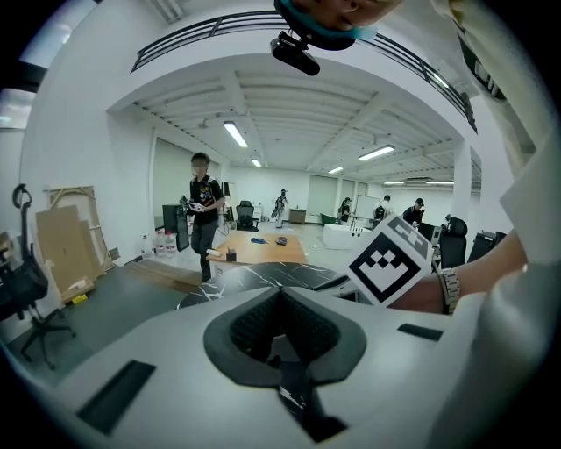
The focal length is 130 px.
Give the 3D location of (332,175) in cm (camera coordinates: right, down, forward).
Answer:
(223.8, -206.9, 532.7)

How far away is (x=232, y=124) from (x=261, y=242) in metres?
2.097

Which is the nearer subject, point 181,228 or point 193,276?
point 193,276

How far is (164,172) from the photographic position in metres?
2.576

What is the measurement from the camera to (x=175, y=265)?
208.6cm

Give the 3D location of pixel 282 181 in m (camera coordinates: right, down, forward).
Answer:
(0.084, -1.909, 5.768)

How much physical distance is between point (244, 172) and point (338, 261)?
5418 mm

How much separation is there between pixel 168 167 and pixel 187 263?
2559mm

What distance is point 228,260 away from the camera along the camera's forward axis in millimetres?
1171

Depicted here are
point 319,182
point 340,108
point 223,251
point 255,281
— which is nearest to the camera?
point 255,281

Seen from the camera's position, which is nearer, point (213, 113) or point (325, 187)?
point (213, 113)

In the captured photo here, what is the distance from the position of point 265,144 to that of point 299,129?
145.7cm

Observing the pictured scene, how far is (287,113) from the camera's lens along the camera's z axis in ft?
6.740

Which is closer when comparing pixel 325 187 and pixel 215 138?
pixel 215 138

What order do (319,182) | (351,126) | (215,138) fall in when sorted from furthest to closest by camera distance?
(319,182), (215,138), (351,126)

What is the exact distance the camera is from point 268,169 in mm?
5713

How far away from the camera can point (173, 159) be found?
2795mm

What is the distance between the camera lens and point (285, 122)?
7.839ft

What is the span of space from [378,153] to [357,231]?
7.353 feet

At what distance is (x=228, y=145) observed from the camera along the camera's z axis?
380.6 cm

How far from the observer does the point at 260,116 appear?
210.1 cm

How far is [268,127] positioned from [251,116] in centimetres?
75.7

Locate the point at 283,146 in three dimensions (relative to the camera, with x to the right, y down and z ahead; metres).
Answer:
(0.086, -2.432, 3.797)
